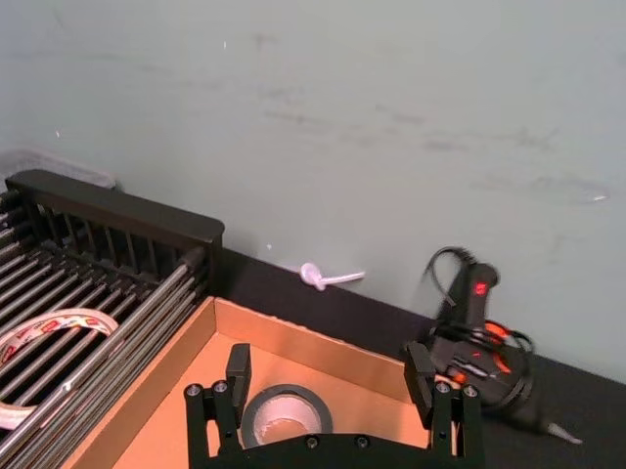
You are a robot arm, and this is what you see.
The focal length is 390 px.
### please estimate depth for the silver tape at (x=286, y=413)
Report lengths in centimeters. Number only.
27.0

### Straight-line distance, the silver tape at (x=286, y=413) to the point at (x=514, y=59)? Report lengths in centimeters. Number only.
28.6

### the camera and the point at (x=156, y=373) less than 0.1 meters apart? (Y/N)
N

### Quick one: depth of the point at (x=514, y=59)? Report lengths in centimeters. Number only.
25.1

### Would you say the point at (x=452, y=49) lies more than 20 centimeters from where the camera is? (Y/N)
Y

